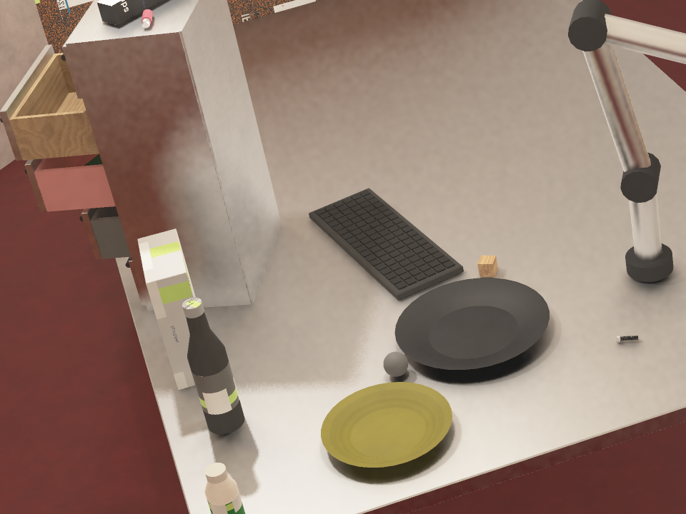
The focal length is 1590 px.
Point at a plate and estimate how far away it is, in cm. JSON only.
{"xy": [386, 425], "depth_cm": 242.9}
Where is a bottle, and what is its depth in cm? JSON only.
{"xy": [211, 373], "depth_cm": 242.9}
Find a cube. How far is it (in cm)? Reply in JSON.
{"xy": [487, 265], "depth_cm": 270.9}
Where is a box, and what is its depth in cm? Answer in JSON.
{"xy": [169, 297], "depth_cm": 252.1}
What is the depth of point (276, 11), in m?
3.85
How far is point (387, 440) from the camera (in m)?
2.40
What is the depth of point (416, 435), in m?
2.39
